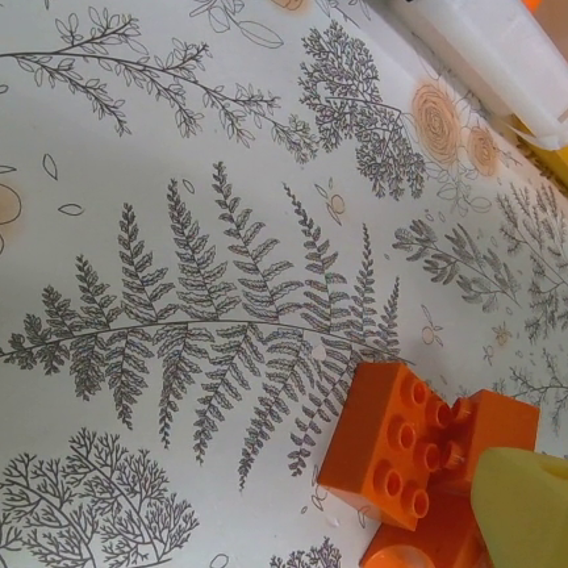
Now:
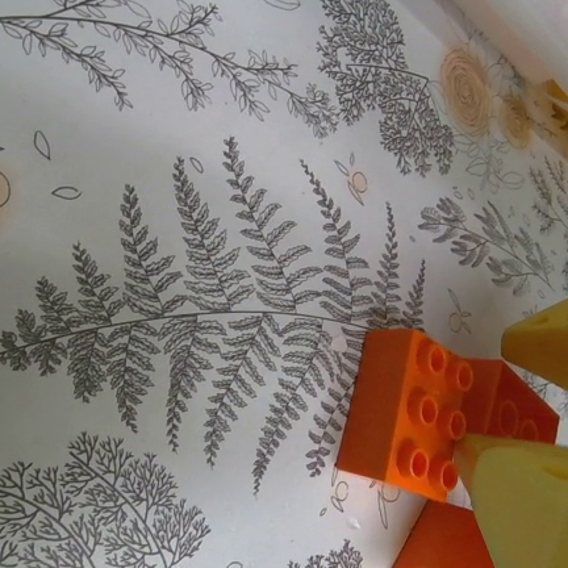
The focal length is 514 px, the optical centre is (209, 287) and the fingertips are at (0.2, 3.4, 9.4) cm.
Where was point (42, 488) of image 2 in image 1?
[45, 478]
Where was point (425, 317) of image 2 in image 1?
[399, 330]
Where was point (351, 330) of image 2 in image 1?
[330, 340]
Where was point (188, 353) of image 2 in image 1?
[179, 357]
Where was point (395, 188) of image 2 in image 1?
[370, 210]
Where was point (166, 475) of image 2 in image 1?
[158, 470]
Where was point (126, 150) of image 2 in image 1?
[125, 172]
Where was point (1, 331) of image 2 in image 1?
[11, 334]
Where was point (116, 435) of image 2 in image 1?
[113, 432]
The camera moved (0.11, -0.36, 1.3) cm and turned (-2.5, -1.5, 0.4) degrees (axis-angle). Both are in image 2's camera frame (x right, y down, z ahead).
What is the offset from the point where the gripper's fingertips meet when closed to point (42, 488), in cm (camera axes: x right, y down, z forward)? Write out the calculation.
In image 1: (45, 478)
Lens distortion: small
Corrected for the turn = (45, 478) rotated by (2.5, 1.5, -0.4) degrees = (63, 453)
Shift in y = 453 - 488 = -35 px
Pixels from centre = 453 - 287 = 166 px
Depth = (focal length × move down - pixels from centre × move ahead) / shift = (514 × (-0.36) - 166 × 1.3) / (-35) = (-185.04 - 215.8) / (-35) = -400.84 / (-35) = 11.5 cm
Right of the camera = (x - centre x) × depth / focal length = (42 - 209) × 11.5 / 514 = -3.7 cm
Down from the camera = (y - centre y) × depth / focal length = (488 - 287) × 11.5 / 514 = 4.5 cm
Offset = (right, down, depth) - fingertips = (-3.7, 4.5, 11.5) - (0.2, 3.4, 9.4) = (-3.9, 1.1, 2.1) cm
Between the fingers? no
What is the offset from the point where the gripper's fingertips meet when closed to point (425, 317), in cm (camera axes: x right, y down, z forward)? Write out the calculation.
In image 1: (399, 330)
Lens distortion: small
Corrected for the turn = (399, 330) rotated by (2.5, 1.5, -0.4) degrees = (414, 306)
Shift in x = 414 - 425 = -11 px
Pixels from centre = 414 - 209 = 205 px
Depth = (focal length × move right - pixels from centre × move ahead) / shift = (514 × 0.11 - 205 × 1.3) / (-11) = (56.54 - 266.5) / (-11) = -209.96 / (-11) = 19.1 cm
Right of the camera = (x - centre x) × depth / focal length = (425 - 209) × 19.1 / 514 = 8.0 cm
Down from the camera = (y - centre y) × depth / focal length = (317 - 287) × 19.1 / 514 = 1.1 cm
Offset = (right, down, depth) - fingertips = (8.0, 1.1, 19.1) - (0.2, 3.4, 9.4) = (7.8, -2.3, 9.7) cm
Between the fingers? no
